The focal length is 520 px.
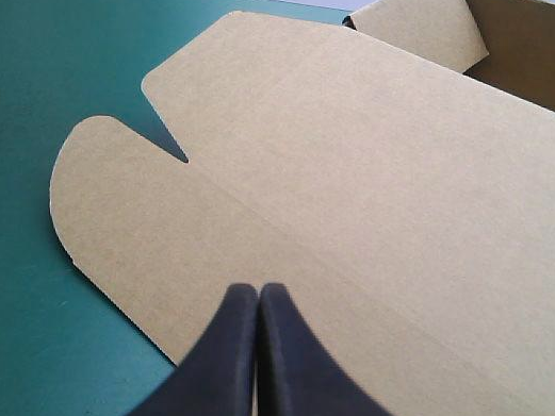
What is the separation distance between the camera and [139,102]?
49.2cm

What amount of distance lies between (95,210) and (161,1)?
0.42 m

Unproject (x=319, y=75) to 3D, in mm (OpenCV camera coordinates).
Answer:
(32, -104, 408)

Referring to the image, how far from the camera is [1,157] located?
407 mm

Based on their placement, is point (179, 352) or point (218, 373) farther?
point (179, 352)

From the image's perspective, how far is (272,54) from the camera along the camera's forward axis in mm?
427

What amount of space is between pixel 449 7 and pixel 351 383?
53.3 centimetres

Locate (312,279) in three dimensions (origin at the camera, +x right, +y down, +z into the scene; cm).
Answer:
(2.1, 4.2, 31.5)

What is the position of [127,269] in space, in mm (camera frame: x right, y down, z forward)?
(-96, 40, 335)

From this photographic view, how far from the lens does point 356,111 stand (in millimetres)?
383

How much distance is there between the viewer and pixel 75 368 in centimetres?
28.5

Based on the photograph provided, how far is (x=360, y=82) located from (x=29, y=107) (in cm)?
29.3

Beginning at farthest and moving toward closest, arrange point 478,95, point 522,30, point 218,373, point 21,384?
point 522,30
point 478,95
point 21,384
point 218,373

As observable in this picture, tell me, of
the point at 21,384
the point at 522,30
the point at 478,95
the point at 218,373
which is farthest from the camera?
the point at 522,30

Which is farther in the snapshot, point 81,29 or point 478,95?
point 81,29

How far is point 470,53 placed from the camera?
1.823 feet

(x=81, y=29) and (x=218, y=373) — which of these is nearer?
(x=218, y=373)

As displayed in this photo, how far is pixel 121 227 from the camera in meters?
0.35

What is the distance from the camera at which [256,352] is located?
99 millimetres

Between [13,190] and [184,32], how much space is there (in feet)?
1.05

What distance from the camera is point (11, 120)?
0.45 meters

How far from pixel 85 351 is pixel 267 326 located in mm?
229

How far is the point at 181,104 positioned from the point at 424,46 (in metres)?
0.25
